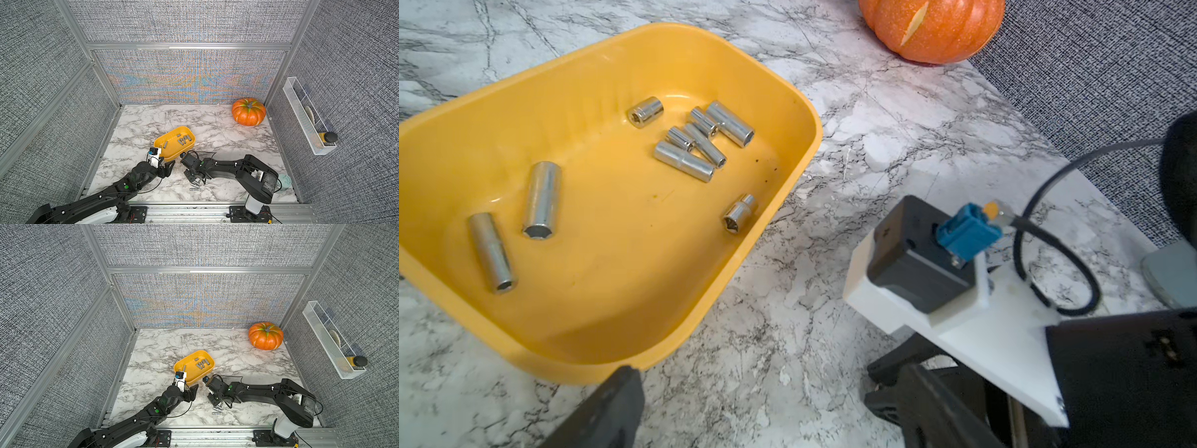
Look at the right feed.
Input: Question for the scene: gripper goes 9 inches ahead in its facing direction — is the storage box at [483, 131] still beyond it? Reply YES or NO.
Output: NO
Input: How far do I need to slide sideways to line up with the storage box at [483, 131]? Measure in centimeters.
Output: Looks like 15.0 centimeters to the left.
